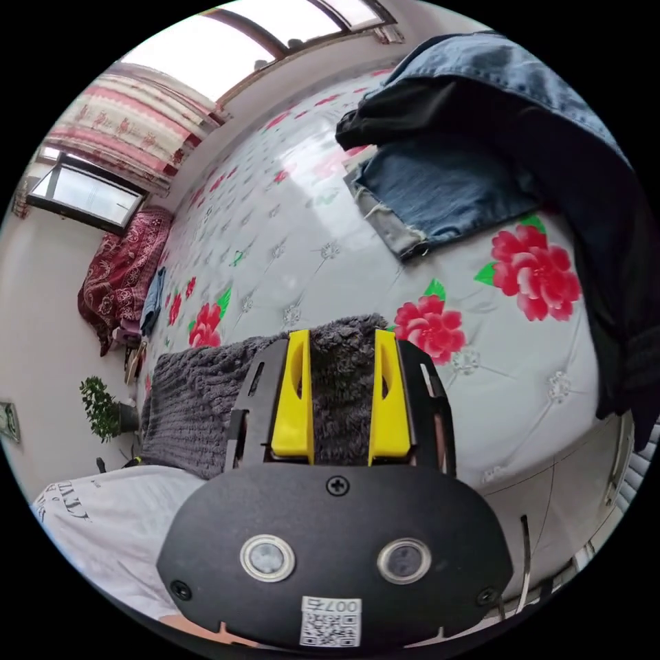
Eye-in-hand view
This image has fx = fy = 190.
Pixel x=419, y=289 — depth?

21.4cm

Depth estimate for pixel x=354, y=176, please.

25.4cm

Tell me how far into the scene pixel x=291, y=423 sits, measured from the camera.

6.9cm

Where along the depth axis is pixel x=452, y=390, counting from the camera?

17.8cm

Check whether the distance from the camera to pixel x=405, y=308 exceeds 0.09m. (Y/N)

Y

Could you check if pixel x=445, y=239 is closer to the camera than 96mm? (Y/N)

N

